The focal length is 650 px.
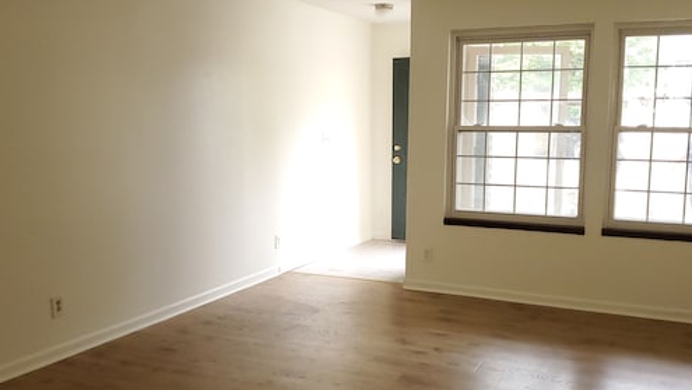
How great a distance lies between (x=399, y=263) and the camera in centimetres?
602

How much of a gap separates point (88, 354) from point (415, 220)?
2.50 m

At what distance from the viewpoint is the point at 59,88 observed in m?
3.53

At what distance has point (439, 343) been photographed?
3864 millimetres

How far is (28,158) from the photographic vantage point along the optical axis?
133 inches

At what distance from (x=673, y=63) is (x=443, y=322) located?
2.31 metres

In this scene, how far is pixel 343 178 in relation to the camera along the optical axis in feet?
22.0

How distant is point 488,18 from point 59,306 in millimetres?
3360

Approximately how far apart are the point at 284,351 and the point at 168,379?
0.68m

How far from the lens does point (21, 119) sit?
3328 mm

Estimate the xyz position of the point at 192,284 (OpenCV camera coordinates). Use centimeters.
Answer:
(-108, 63, 462)

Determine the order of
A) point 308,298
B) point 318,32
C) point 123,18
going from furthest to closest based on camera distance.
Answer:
point 318,32, point 308,298, point 123,18

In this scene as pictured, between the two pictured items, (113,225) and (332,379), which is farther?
(113,225)

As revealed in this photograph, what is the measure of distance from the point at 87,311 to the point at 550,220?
3.12m

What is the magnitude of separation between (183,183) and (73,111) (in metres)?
1.02

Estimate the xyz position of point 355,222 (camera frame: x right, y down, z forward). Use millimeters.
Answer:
(108, 302, 7004)

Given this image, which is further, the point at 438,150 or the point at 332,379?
the point at 438,150

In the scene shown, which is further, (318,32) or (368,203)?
(368,203)

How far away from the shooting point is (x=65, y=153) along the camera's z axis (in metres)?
3.58

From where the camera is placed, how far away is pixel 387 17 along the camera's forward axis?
6.45 metres

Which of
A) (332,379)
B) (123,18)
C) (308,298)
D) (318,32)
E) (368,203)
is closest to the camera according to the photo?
(332,379)

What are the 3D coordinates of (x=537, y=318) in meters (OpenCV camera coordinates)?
(1.30, 0.84, 4.37)

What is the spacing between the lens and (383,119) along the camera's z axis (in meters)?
7.17
